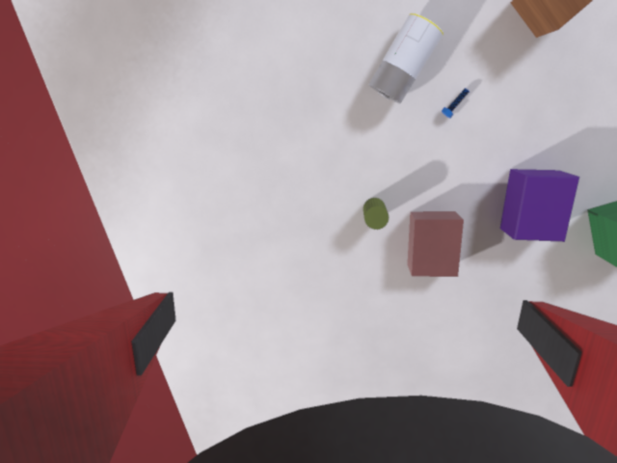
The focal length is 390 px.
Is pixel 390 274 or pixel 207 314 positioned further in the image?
pixel 207 314

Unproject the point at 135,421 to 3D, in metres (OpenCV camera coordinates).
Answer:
(-0.639, 0.700, 1.436)

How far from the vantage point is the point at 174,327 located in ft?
1.188

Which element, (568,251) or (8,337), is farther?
(8,337)

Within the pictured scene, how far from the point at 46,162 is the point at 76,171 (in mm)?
93

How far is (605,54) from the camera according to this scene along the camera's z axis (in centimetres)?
26.1

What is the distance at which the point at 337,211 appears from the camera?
12.31 inches

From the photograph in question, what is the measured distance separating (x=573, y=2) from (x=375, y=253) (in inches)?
8.05

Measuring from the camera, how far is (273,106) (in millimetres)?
292

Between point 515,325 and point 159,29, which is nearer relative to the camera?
point 159,29

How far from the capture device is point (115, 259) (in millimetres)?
1235

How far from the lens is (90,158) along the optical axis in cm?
31.9

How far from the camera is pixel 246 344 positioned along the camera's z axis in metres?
0.360

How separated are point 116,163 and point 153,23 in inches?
4.38

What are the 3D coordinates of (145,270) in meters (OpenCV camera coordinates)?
(-0.146, 0.035, 0.346)

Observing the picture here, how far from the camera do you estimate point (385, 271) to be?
32.5cm

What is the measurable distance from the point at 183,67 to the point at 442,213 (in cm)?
22.4
